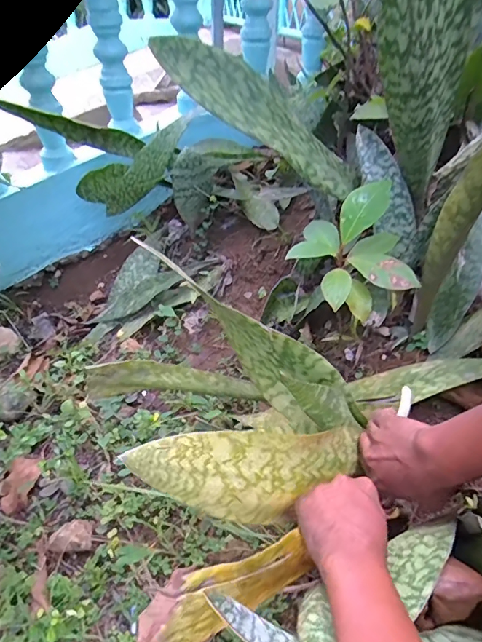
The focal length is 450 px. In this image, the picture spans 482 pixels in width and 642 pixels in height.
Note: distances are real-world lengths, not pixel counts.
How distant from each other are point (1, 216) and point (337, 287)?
0.939 metres

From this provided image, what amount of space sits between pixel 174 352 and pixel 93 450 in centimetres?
25.1

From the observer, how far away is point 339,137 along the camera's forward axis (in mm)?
957

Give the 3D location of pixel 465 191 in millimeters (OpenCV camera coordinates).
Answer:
(245, -142, 488)

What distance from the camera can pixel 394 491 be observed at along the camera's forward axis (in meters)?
0.434

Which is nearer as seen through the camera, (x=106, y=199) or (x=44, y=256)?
(x=106, y=199)

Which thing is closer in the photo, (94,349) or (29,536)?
(29,536)

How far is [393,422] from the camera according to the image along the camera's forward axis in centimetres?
45.3

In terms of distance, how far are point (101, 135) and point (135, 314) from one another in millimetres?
405

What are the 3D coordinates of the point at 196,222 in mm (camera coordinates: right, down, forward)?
(-104, -233, 1055)

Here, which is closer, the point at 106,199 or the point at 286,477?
the point at 286,477

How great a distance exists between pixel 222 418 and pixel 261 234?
0.431 m

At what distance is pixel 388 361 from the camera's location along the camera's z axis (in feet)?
2.317

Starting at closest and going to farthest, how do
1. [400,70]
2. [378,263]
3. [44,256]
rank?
[400,70]
[378,263]
[44,256]

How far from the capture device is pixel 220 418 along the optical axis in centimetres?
79.3

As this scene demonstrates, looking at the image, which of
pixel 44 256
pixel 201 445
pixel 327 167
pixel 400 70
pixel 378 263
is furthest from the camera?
pixel 44 256

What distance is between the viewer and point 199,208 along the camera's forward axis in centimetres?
103.8

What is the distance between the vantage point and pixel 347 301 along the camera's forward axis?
0.591 m

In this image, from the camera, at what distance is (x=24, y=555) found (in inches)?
27.57

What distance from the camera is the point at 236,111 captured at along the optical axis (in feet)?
1.834

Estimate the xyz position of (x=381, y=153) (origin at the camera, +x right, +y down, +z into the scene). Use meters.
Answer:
(0.206, -0.245, 0.652)

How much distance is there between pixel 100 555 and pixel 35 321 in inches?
27.84
